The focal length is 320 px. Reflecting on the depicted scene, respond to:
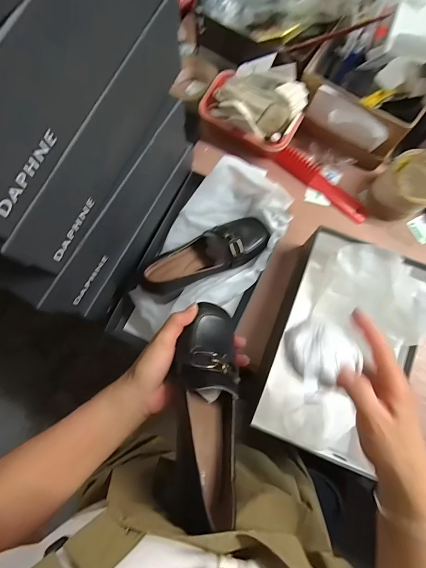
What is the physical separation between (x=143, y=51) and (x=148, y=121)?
0.070 m

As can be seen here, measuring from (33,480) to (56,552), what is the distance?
0.125 m

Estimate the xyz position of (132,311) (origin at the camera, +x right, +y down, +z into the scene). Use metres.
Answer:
(-0.134, 0.045, 0.528)

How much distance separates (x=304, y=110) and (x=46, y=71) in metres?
0.431

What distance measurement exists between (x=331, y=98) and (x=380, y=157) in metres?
0.133

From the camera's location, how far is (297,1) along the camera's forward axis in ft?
1.598

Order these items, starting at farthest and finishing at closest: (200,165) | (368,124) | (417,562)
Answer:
(200,165), (368,124), (417,562)

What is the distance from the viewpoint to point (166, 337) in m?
0.348

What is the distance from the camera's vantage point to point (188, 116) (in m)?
0.570

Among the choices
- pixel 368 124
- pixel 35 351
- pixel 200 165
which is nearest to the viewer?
pixel 368 124

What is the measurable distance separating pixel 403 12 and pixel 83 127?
0.472 m

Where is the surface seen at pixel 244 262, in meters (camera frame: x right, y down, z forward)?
(0.051, -0.034, 0.515)

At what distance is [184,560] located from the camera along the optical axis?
228 millimetres

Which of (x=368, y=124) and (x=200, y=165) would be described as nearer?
(x=368, y=124)

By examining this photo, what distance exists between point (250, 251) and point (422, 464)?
33.1 cm

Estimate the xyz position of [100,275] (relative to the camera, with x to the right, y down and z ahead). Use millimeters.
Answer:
(-154, -11, 435)

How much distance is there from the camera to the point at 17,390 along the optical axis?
1208mm

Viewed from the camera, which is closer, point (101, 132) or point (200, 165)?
point (101, 132)

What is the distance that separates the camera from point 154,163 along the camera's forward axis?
42.8 cm

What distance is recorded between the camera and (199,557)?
234 mm

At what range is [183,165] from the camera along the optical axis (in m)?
0.499

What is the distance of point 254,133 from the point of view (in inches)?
21.03

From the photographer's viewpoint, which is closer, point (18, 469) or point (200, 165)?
point (18, 469)
